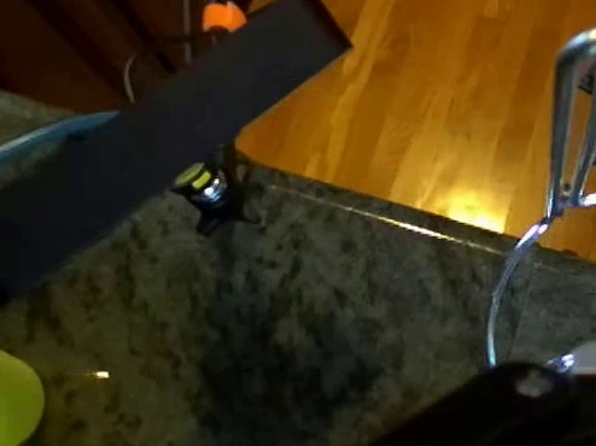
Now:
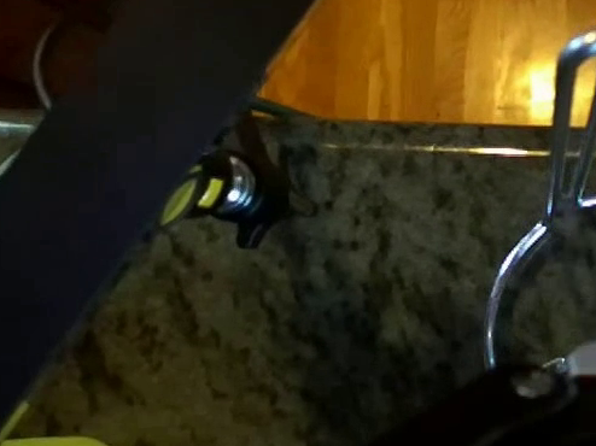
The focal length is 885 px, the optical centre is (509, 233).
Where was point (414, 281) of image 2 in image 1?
[310, 301]
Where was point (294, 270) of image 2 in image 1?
[222, 271]
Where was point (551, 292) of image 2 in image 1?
[410, 333]
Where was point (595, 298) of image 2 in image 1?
[441, 345]
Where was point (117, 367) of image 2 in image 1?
[59, 311]
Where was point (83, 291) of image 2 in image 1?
[123, 205]
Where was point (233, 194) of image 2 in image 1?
[209, 190]
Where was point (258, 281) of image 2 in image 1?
[192, 272]
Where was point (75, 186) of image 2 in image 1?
[139, 143]
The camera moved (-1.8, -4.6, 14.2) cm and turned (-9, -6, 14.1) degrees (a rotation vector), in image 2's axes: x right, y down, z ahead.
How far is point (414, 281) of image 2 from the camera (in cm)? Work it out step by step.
Match in image 1: (310, 301)
Lens distortion: small
With the camera's turn undone = (310, 301) rotated by (9, 6, -14.1) degrees = (410, 197)
Shift in y = 197 − 281 = -84 px
Pixels from centre = 197 − 233 = -36 px
Depth = (focal length × move down − pixels from centre × move ahead) / shift = (885 × (-4.6) − (-36) × 14.2) / (-84) = (-4071 − (-511.2)) / (-84) = -3559.8 / (-84) = 42.4 cm
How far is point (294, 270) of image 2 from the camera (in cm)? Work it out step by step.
Match in image 1: (222, 271)
Lens distortion: small
With the camera's turn undone = (222, 271) rotated by (9, 6, -14.1) degrees = (321, 190)
Shift in y = 190 − 270 = -80 px
Pixels from centre = 190 − 233 = -43 px
Depth = (focal length × move down − pixels from centre × move ahead) / shift = (885 × (-4.6) − (-43) × 14.2) / (-80) = (-4071 − (-610.6)) / (-80) = -3460.4 / (-80) = 43.3 cm
